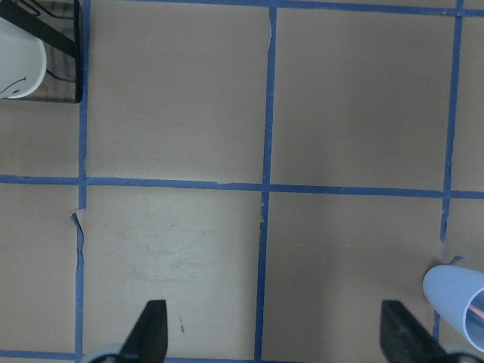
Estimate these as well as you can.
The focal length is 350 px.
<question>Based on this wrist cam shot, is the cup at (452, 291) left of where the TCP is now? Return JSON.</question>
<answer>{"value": false}</answer>
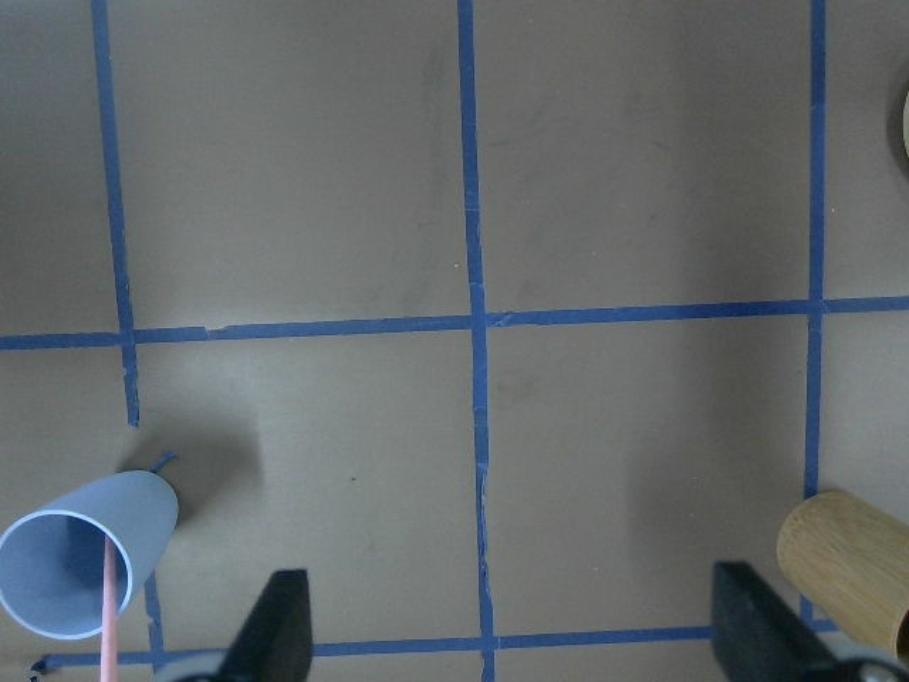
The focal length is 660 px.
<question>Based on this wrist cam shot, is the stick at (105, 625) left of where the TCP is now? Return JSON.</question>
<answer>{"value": true}</answer>
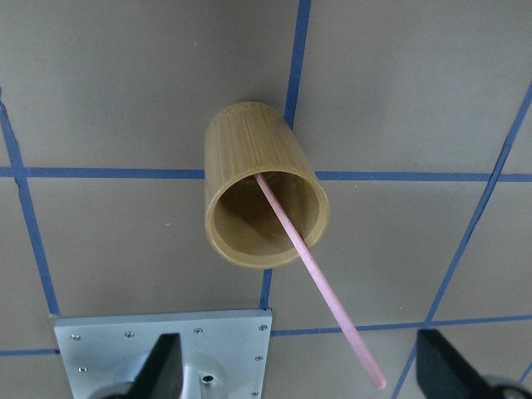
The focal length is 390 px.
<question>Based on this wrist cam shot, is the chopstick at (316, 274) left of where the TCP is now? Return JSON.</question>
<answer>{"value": false}</answer>
